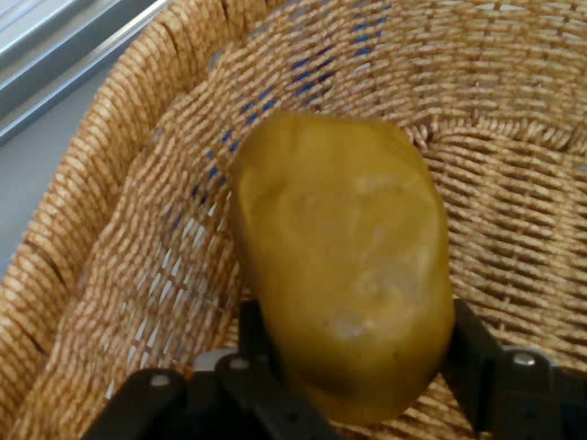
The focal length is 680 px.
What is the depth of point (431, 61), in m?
0.245
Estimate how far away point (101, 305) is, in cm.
19.2
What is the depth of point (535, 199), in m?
0.234
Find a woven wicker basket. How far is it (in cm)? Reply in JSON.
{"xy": [460, 46], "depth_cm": 24.4}
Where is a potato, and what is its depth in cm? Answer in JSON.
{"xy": [340, 218], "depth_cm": 15.6}
